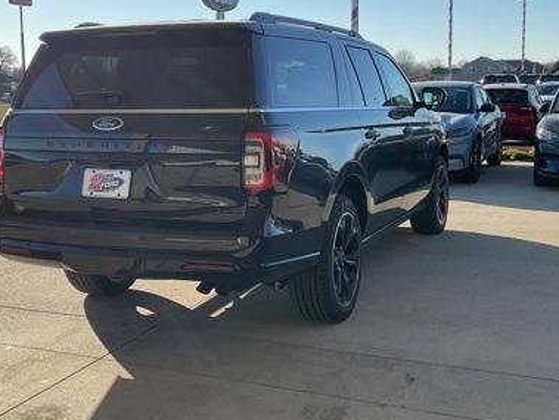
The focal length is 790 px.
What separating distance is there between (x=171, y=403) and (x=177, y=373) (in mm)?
400

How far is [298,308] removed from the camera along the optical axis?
5.10m

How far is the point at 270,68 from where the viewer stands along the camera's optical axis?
14.5ft

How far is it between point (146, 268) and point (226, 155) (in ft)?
2.45

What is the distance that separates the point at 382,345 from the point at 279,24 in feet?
6.66

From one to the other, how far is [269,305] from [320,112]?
1.58m

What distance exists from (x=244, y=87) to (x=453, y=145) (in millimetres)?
8107

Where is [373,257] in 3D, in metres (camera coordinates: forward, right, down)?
(7.27, 0.85, 0.42)

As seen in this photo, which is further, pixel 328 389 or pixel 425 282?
pixel 425 282

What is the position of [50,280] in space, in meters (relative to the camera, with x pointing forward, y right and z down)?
(6.26, -1.83, 0.57)

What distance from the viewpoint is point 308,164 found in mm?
4515

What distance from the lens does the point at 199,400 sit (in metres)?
4.02

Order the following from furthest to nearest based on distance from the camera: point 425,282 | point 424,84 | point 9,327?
1. point 424,84
2. point 425,282
3. point 9,327

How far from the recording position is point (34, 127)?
4.48 metres

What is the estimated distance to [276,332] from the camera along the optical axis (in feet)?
16.7

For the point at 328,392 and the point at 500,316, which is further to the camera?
the point at 500,316

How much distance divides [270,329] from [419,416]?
149 cm

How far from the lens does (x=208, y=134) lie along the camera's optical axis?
4.09m

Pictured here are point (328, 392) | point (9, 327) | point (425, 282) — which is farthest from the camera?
point (425, 282)

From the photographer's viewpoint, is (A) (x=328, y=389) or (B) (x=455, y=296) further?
(B) (x=455, y=296)

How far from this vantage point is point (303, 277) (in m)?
4.93

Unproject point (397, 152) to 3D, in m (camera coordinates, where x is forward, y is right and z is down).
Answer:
(6.42, 0.94, -0.47)

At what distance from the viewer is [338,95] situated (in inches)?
212
